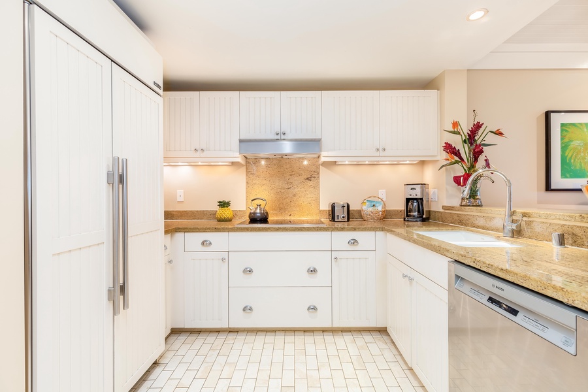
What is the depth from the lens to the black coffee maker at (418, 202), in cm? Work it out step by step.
Edges: (416, 183), (416, 221)
Physical size parallel to the image plane ≈ 35.8 cm
Size in the image = 221 - 183 = 38 px
Focal length ≈ 290 px
Distance from the camera = focal length · physical size / size in the image = 290 · 35.8 / 38 = 273.2 cm
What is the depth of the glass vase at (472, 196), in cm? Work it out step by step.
Edges: (475, 181), (475, 206)
Physical size parallel to the image plane ≈ 20.3 cm
Size in the image = 206 - 181 = 25 px
Distance from the camera = focal length · physical size / size in the image = 290 · 20.3 / 25 = 235.5 cm
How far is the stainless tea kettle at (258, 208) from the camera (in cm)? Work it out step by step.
Edges: (258, 197), (258, 222)
Physical size parallel to the image plane ≈ 23.6 cm
Size in the image = 222 - 197 = 25 px
Distance from the camera = focal length · physical size / size in the image = 290 · 23.6 / 25 = 273.8 cm
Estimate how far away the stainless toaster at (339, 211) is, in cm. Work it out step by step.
Edges: (328, 211), (349, 211)
Physical size parallel to the image plane ≈ 21.0 cm
Size in the image = 349 - 328 = 21 px
Distance from the camera = focal length · physical size / size in the image = 290 · 21.0 / 21 = 290.0 cm
